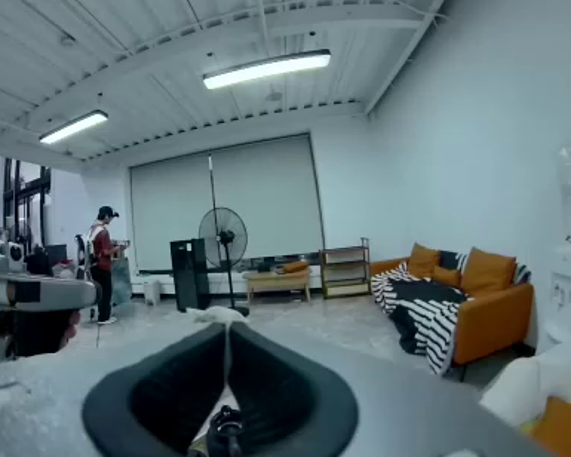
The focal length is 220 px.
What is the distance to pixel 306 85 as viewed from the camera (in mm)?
2821

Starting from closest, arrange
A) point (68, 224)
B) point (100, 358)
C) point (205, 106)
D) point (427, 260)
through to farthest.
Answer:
1. point (100, 358)
2. point (427, 260)
3. point (205, 106)
4. point (68, 224)

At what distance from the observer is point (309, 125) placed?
3.61 m

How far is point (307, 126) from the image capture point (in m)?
3.60

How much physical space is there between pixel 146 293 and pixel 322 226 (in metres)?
3.23

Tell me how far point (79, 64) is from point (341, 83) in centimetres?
331.4

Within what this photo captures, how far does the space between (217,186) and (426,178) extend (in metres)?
3.18

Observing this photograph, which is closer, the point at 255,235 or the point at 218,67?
the point at 218,67

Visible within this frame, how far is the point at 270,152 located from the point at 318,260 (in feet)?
6.78

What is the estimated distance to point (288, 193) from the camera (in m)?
3.86

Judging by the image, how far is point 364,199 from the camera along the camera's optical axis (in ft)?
11.83

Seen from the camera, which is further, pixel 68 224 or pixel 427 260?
pixel 68 224

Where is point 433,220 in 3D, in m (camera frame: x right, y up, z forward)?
(1.712, 0.070, 2.464)

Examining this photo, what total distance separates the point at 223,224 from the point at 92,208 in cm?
318.6

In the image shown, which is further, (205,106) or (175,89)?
(205,106)

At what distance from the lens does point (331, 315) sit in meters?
2.76

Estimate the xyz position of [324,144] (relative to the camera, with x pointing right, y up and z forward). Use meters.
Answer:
(0.680, 1.384, 3.647)

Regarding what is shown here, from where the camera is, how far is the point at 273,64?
1766 millimetres

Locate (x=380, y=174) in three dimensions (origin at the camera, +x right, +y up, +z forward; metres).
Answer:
(1.560, 0.847, 3.572)

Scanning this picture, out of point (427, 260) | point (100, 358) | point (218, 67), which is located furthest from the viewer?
point (427, 260)

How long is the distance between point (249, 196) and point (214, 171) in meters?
0.82

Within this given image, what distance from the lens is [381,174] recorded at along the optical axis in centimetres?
356.9

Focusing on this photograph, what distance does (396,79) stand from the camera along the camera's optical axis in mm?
2555
